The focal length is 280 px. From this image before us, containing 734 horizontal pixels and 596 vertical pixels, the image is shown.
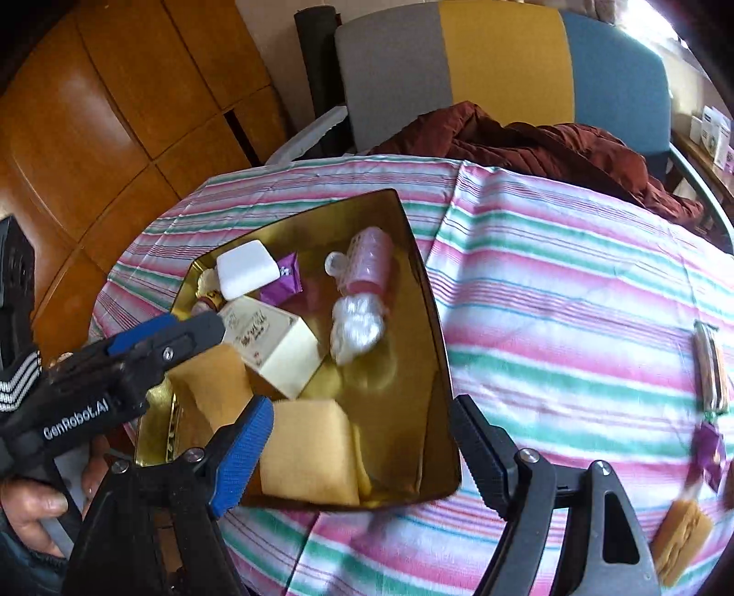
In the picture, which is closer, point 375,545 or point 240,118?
point 375,545

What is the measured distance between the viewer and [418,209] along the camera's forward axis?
1.043 ft

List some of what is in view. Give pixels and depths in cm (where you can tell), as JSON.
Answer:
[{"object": "purple snack packet", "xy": [285, 280], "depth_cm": 26.8}, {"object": "gold metal tin", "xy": [427, 294], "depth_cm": 19.3}, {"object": "cream printed carton", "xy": [271, 344], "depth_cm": 19.6}, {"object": "clear plastic-wrapped white ball", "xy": [357, 323]}]

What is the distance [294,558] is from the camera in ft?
0.502

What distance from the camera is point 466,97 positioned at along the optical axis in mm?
599

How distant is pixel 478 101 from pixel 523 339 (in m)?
0.796

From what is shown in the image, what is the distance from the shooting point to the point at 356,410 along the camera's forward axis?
0.692ft

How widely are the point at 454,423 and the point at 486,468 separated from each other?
0.032 m

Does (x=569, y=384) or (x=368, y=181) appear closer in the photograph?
(x=569, y=384)

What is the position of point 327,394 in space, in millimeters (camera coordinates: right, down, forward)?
(-27, 60, 223)

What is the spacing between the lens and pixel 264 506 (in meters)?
0.135

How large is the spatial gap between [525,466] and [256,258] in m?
0.270

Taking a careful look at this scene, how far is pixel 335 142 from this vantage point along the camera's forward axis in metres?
0.920

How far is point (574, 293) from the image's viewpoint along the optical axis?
0.208 meters

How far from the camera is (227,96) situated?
2.636ft

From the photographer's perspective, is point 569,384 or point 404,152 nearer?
point 569,384

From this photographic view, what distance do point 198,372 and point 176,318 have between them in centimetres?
5.1

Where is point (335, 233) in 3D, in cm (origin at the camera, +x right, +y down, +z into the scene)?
(-2.9, -10.0, 31.4)
